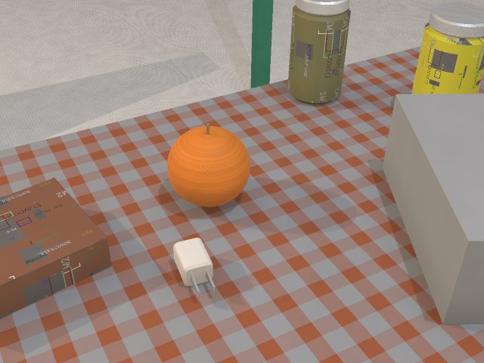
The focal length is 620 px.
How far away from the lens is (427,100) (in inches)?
22.60

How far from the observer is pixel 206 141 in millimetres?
544

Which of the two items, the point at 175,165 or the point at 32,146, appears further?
the point at 32,146

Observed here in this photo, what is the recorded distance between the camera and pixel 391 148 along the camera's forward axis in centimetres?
60.1

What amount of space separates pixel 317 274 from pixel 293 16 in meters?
0.320

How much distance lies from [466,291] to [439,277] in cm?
2.9

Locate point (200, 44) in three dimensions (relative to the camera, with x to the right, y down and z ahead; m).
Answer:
(-0.169, -0.554, 2.498)

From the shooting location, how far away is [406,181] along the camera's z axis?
55.5cm

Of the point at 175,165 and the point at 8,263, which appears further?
the point at 175,165

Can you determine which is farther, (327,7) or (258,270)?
(327,7)

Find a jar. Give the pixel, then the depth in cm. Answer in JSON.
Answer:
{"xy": [451, 51], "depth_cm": 62.8}

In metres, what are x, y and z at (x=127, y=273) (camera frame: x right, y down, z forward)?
(-0.094, 0.076, 0.511)

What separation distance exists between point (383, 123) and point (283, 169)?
0.493ft

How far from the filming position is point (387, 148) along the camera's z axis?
0.614 meters

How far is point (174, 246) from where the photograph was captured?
508 millimetres

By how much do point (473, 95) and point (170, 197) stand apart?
0.989 ft

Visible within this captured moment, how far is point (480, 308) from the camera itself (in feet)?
1.514

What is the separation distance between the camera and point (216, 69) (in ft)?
7.618
